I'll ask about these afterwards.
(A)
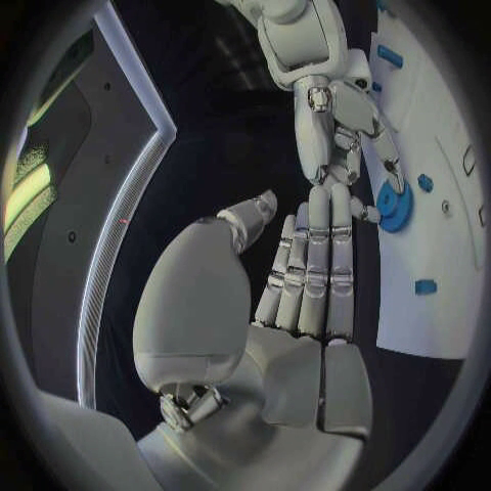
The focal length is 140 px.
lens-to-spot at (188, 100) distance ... 43.8 inches
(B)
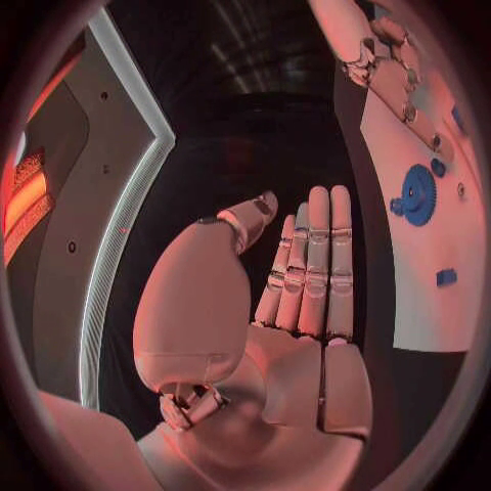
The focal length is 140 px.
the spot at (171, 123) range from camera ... 49.6 inches
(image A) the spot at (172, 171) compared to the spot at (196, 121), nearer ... the spot at (172, 171)
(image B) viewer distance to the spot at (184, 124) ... 50.3 inches
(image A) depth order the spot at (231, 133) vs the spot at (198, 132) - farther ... the spot at (198, 132)
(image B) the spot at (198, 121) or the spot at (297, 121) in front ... the spot at (297, 121)
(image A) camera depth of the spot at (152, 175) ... 43.3 inches
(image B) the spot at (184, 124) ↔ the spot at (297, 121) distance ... 48.6 inches
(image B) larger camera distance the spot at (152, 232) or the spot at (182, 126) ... the spot at (182, 126)
